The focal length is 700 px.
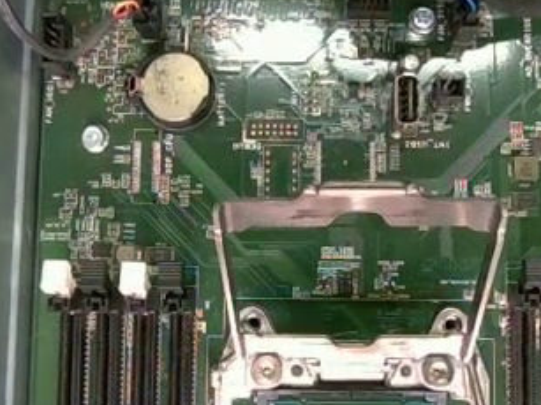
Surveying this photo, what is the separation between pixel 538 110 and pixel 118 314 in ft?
0.431

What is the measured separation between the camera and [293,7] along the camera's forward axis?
20.5 cm

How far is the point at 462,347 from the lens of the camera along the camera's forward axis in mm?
187

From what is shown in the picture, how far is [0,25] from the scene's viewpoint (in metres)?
0.190

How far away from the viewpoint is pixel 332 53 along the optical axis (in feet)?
0.666

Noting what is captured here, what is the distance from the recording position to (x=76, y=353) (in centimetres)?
19.5

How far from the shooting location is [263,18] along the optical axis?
0.206 metres

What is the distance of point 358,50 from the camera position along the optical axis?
0.202 m

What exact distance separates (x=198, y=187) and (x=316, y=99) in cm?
4.2

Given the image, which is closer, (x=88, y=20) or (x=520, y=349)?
(x=520, y=349)

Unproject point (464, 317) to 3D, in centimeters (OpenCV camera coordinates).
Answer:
(5.4, 3.2, 19.0)

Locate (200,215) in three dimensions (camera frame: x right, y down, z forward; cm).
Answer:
(-2.0, 0.4, 20.1)

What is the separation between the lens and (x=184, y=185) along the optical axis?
202 mm

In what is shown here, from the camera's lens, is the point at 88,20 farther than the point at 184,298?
Yes

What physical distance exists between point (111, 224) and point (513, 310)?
11.6cm
